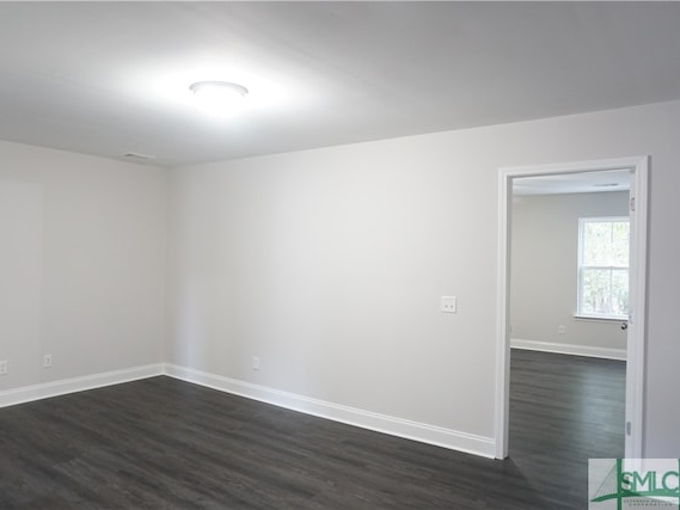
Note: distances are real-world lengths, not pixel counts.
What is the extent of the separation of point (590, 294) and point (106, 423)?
695 cm

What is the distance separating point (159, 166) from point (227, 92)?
11.0 feet

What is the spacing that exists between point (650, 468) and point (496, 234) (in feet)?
5.70

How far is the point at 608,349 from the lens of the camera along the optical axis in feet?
24.6

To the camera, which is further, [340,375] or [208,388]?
[208,388]

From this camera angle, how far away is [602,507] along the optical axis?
9.71 ft

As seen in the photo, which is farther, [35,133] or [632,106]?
[35,133]

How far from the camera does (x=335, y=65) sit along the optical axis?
8.11 ft

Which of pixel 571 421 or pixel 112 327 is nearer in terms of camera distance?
pixel 571 421

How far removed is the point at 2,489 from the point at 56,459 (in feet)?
1.43

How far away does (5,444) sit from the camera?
365cm

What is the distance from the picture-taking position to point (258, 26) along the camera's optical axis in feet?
6.70

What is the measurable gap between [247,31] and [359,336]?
282cm

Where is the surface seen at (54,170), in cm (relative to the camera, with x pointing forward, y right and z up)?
(486, -284, 84)

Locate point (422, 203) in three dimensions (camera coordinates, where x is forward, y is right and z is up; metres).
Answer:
(3.96, 0.65, 0.41)

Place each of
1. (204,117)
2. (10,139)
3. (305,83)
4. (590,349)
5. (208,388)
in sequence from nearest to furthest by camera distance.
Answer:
(305,83)
(204,117)
(10,139)
(208,388)
(590,349)

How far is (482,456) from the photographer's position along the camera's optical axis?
3634 millimetres

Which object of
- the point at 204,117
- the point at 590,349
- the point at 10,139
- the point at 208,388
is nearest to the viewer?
the point at 204,117

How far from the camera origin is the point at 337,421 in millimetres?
4364

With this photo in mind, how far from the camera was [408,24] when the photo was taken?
2.02 m

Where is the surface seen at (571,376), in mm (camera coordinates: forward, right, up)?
(6217, 2878, -1515)

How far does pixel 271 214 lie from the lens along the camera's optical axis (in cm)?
490

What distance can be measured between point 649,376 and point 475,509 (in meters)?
1.35
